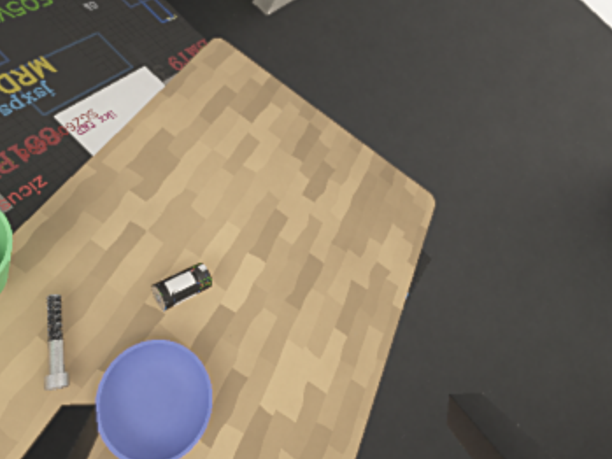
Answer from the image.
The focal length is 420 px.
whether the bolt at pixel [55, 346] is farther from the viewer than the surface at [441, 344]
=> no
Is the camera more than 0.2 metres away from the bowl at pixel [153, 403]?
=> yes
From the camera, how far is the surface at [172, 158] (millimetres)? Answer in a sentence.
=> In camera coordinates, the surface at [172, 158] has a depth of 432 millimetres.
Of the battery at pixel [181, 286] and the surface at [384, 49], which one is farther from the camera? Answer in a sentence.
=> As for the surface at [384, 49] and the battery at pixel [181, 286], the farther away is the surface at [384, 49].
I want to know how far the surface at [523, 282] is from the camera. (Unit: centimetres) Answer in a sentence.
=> The distance from the camera to the surface at [523, 282] is 198.6 centimetres.
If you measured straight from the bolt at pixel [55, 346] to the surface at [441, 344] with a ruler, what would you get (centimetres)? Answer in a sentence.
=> The segment joining the bolt at pixel [55, 346] and the surface at [441, 344] has a length of 151.5 centimetres.
